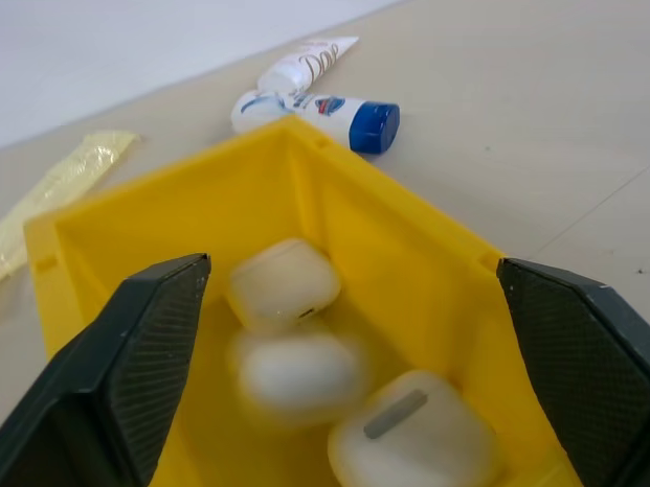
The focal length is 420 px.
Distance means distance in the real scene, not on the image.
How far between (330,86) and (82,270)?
12.97 inches

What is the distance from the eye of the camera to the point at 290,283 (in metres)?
0.18

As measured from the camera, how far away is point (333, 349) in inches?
6.76

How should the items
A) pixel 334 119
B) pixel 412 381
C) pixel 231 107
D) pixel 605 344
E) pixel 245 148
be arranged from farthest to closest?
1. pixel 231 107
2. pixel 334 119
3. pixel 245 148
4. pixel 412 381
5. pixel 605 344

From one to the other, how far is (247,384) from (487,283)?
107 mm

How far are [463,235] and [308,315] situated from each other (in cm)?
8.6

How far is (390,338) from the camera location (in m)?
0.18

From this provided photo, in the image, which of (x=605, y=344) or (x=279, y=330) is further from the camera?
(x=279, y=330)

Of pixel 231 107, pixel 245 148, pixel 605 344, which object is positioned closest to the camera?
pixel 605 344

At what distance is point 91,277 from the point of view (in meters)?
0.17

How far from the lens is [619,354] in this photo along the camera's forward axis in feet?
0.20

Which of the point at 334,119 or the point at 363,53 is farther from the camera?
the point at 363,53

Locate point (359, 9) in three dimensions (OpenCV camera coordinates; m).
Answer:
(0.047, -0.328, 0.563)

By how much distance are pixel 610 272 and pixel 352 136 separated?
0.603 ft

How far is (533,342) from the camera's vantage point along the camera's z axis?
8.4 centimetres

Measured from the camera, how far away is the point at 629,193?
241 millimetres

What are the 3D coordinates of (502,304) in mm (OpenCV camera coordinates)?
(49, 17, 112)

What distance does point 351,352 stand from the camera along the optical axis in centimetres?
17.8

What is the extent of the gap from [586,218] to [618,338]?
0.20 meters

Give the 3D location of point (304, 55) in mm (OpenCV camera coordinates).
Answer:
(-22, -195, 420)

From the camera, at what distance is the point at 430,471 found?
4.69 inches

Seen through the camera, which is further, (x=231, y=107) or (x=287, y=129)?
(x=231, y=107)

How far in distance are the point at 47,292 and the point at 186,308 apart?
0.08m
